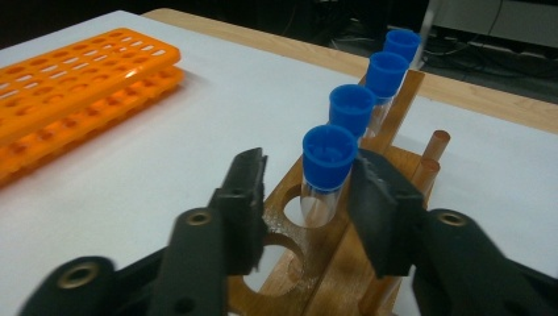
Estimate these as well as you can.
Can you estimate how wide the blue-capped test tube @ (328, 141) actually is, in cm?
1.2 cm wide.
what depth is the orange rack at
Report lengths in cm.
About 27.2 cm.
